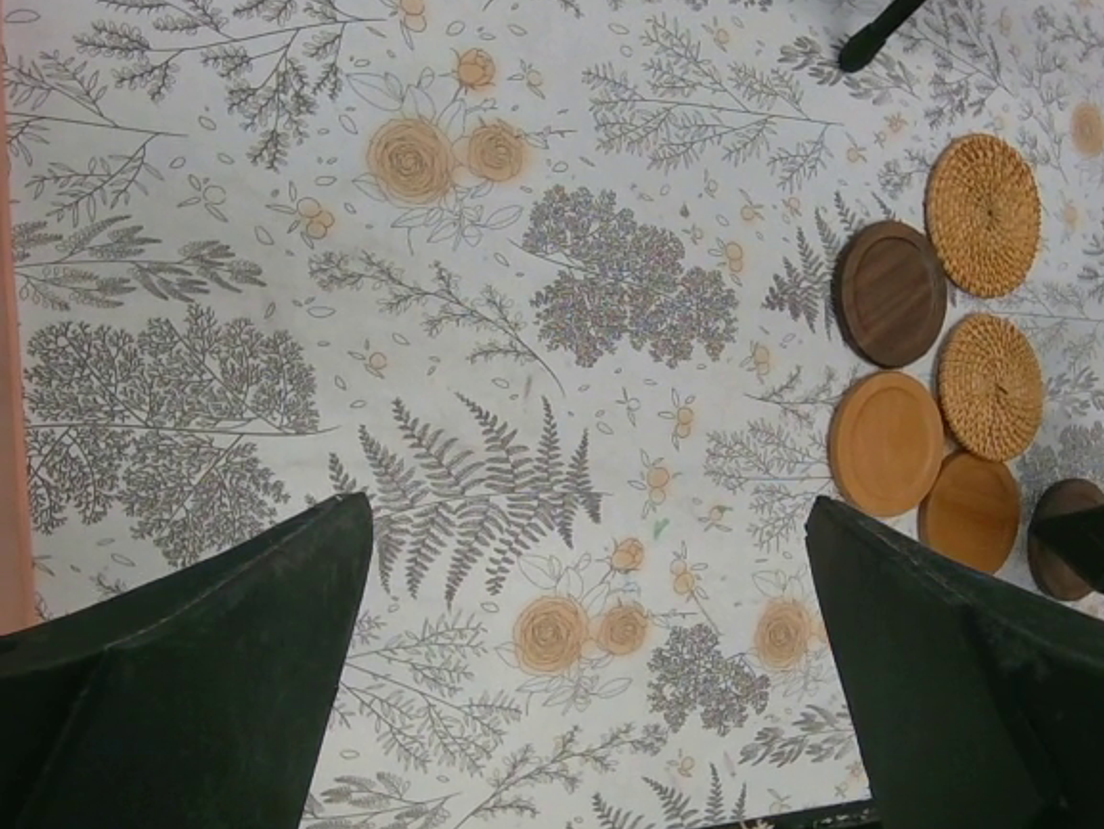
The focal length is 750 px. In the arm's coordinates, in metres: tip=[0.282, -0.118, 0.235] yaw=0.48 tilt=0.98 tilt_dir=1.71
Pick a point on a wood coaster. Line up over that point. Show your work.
Wood coaster: pixel (886, 435)
Spot straight below the gripper: (384, 470)
Offset right in the image ≈ 0.301 m
Offset up in the image ≈ 0.018 m
Image right, in the arm's axes = (cos(yaw), sin(yaw)) = (cos(0.48), sin(0.48)) = (0.887, 0.462)
Image up, in the arm's axes = (-sin(yaw), cos(yaw)) = (-0.462, 0.887)
Move = offset right × image right + offset up × image up = 0.301 × (0.887, 0.462) + 0.018 × (-0.462, 0.887) = (0.259, 0.155) m
Target = tip + move = (0.282, -0.118) + (0.259, 0.155) = (0.541, 0.037) m
Distance to move = √(0.259² + 0.155²) = 0.302 m
Lined up before the move (within 0.02 m)? 0.302 ≥ 0.02, so no
